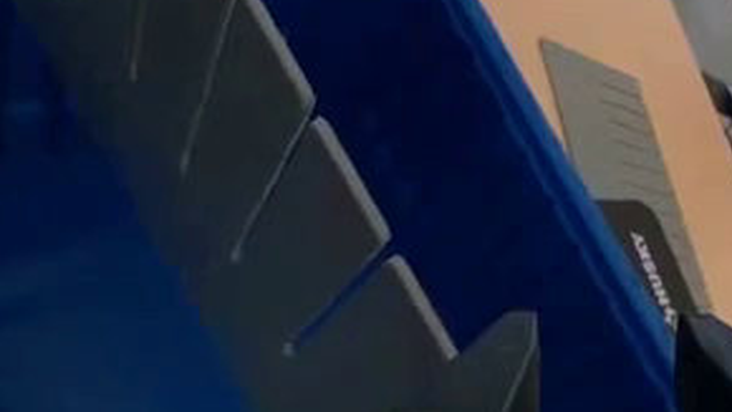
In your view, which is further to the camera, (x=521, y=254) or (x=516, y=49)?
(x=516, y=49)

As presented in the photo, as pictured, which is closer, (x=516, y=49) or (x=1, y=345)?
(x=1, y=345)

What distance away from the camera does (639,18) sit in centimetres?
116.3

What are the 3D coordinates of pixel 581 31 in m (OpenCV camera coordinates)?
(0.285, -0.230, 1.051)

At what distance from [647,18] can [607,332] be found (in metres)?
0.844

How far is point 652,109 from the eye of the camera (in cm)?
104.9

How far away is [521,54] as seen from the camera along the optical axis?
949 millimetres

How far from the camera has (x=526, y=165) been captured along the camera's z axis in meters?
0.491

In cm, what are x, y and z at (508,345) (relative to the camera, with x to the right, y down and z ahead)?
(1.6, 1.5, 9.0)

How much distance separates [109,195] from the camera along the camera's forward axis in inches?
22.88

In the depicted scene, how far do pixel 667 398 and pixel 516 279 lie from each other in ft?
0.401

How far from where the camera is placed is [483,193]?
20.79 inches

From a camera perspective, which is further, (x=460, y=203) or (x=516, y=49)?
(x=516, y=49)

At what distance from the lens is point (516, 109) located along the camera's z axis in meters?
0.491

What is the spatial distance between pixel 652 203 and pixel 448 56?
1.648 feet

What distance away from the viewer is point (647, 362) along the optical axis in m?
0.445

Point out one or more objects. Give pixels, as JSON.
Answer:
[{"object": "slotted sheet", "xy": [220, 195]}]

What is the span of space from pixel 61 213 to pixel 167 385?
12.9 centimetres
